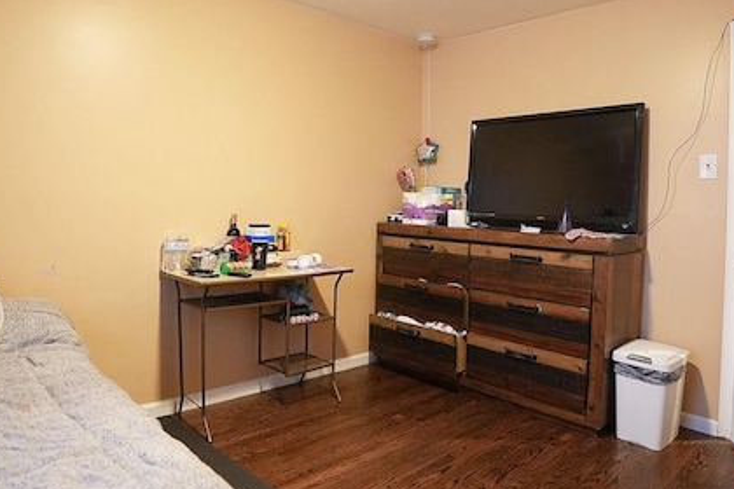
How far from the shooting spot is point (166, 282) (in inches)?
111

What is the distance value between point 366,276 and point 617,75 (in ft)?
6.89

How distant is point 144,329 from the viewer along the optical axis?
277 centimetres

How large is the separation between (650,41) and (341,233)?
222 cm

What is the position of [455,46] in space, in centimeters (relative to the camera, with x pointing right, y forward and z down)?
(67, 382, -152)

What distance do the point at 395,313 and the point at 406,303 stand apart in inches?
5.1

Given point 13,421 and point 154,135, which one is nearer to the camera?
point 13,421

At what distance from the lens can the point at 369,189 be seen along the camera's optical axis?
3736 mm

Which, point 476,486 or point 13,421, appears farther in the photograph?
point 476,486

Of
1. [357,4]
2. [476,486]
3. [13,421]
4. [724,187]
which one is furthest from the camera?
[357,4]

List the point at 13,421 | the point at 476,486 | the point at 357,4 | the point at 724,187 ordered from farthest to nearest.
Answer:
the point at 357,4, the point at 724,187, the point at 476,486, the point at 13,421

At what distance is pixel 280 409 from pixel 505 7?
110 inches

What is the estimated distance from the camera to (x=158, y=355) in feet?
9.33

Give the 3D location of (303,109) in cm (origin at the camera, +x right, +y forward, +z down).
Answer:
(-42, 330, -89)

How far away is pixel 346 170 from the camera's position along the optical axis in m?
3.58

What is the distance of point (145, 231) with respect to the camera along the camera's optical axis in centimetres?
271

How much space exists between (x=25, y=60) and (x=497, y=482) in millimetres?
2789

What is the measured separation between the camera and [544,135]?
3.20 m

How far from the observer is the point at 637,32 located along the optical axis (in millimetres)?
2899

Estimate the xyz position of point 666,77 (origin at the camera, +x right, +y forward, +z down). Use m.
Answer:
(1.68, 2.81, -0.94)

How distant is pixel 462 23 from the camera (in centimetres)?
348

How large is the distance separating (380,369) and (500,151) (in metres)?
1.74

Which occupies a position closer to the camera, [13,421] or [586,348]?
[13,421]
